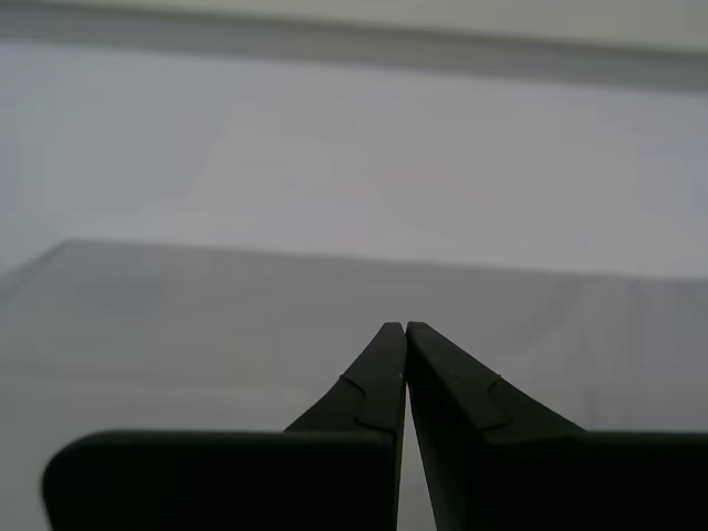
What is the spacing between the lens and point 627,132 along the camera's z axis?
454 mm

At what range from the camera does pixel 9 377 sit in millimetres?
421

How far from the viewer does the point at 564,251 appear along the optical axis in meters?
0.547

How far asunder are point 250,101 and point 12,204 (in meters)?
0.326

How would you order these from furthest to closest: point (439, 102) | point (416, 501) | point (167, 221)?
point (167, 221) > point (439, 102) > point (416, 501)

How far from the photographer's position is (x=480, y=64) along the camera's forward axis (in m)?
0.420

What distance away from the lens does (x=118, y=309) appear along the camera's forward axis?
49.4 cm

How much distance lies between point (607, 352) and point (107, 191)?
610mm

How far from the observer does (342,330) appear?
0.497 metres

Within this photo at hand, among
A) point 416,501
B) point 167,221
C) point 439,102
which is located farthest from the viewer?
point 167,221

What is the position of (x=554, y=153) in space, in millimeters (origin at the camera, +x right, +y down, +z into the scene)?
(208, -126, 470)

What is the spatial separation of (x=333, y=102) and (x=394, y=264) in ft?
0.724

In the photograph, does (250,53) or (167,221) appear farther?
(167,221)

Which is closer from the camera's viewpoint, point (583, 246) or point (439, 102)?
point (439, 102)

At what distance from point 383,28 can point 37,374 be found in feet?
1.560

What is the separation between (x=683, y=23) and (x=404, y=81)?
246mm

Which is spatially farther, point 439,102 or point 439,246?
point 439,246

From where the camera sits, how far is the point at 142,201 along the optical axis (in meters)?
0.511

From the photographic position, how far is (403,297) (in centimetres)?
53.8

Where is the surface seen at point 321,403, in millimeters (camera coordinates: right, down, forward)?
(-6, 20, 65)

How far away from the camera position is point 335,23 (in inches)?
15.87

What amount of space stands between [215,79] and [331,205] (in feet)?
0.587

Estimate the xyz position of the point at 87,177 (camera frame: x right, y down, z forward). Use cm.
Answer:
(-31.7, -10.6, 49.5)
